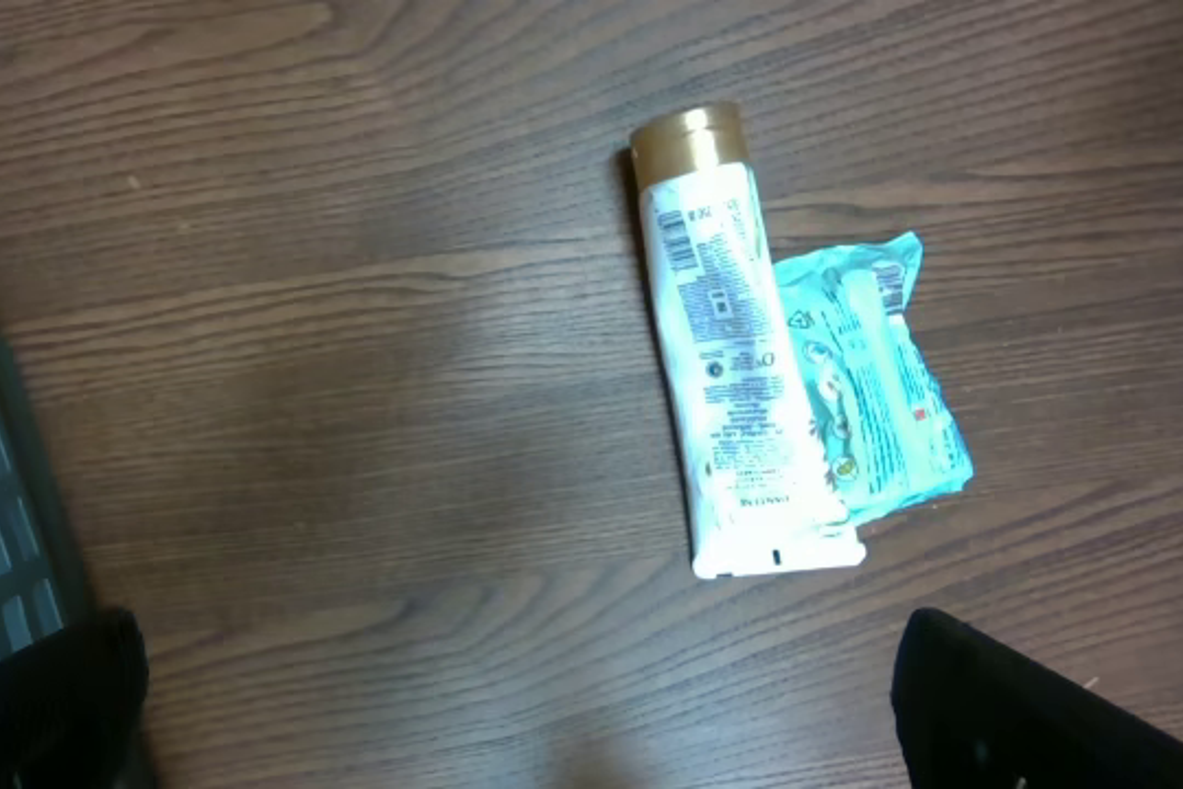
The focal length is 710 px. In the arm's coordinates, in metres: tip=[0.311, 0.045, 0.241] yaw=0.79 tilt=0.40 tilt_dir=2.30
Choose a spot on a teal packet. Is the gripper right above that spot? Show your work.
Teal packet: pixel (886, 426)
Spot straight below the gripper: (490, 437)
Error right in the picture ≈ 0.178 m
Error up in the picture ≈ 0.010 m
Picture right, in the arm's axes = (cos(yaw), sin(yaw)) = (cos(0.79), sin(0.79)) = (0.704, 0.710)
Picture up, in the arm's axes = (-sin(yaw), cos(yaw)) = (-0.710, 0.704)
Move = error right × picture right + error up × picture up = 0.178 × (0.704, 0.710) + 0.010 × (-0.710, 0.704) = (0.118, 0.133) m
Goal = tip + move = (0.311, 0.045) + (0.118, 0.133) = (0.429, 0.178) m
Distance to move = √(0.118² + 0.133²) = 0.178 m
Lined up (within 0.02 m)? 0.178 ≥ 0.02, so no
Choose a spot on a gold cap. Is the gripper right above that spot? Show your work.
Gold cap: pixel (691, 141)
Spot straight below the gripper: (490, 437)
Error right in the picture ≈ 0.081 m
Error up in the picture ≈ 0.128 m
Picture right, in the arm's axes = (cos(yaw), sin(yaw)) = (cos(0.79), sin(0.79)) = (0.704, 0.710)
Picture up, in the arm's axes = (-sin(yaw), cos(yaw)) = (-0.710, 0.704)
Move = error right × picture right + error up × picture up = 0.081 × (0.704, 0.710) + 0.128 × (-0.710, 0.704) = (-0.034, 0.148) m
Goal = tip + move = (0.311, 0.045) + (-0.034, 0.148) = (0.277, 0.193) m
Distance to move = √((-0.034)² + 0.148²) = 0.152 m
Lined up (within 0.02 m)? 0.152 ≥ 0.02, so no
